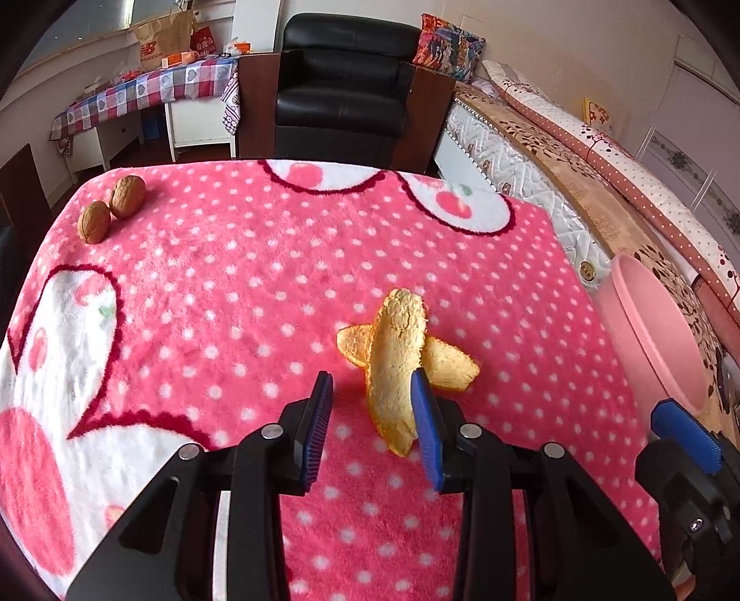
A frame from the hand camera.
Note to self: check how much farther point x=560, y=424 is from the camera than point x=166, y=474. Approximately 0.087 m
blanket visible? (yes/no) Yes
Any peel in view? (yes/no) Yes
